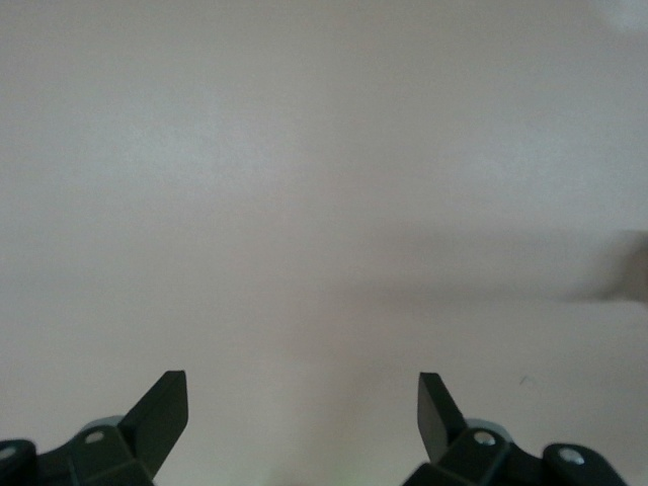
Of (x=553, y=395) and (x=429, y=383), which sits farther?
(x=553, y=395)

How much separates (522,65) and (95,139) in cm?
66.3

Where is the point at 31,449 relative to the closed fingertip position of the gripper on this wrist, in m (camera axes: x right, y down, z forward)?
(-0.073, -0.006, -0.055)

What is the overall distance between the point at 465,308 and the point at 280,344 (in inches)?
12.26

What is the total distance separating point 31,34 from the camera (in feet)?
1.886

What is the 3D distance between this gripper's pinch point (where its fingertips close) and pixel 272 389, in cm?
53.7

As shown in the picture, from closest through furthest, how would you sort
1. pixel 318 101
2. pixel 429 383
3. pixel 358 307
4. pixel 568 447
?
pixel 568 447 < pixel 429 383 < pixel 318 101 < pixel 358 307

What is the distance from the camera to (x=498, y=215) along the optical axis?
62.6 centimetres

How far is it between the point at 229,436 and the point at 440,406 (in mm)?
652

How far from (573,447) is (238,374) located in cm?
61.6

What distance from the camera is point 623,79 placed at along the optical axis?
1.964ft

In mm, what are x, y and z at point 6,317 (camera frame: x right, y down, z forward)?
(-525, 115, 637)

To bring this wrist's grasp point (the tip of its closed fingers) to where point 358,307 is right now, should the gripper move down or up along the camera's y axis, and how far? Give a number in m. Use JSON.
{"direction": "down", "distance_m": 0.036}

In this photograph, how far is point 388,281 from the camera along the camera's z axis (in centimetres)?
63.9

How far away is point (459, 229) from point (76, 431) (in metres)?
0.731

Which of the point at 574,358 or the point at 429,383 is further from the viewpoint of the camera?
the point at 574,358

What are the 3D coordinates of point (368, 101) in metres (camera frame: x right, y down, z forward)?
(0.062, -0.222, 0.596)

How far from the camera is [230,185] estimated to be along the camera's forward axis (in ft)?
2.007

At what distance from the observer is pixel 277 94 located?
0.592 metres

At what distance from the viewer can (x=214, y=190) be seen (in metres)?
0.612

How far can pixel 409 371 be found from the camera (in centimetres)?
66.3

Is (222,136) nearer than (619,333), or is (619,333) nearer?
(222,136)

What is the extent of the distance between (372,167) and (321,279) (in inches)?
7.70

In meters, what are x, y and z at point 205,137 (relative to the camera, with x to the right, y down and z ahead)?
(-0.187, -0.169, 0.600)

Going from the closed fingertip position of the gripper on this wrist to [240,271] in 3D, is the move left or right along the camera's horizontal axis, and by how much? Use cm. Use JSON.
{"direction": "left", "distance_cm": 12.9}

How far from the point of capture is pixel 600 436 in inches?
27.06

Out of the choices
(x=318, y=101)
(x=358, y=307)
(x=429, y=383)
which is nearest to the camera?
(x=429, y=383)
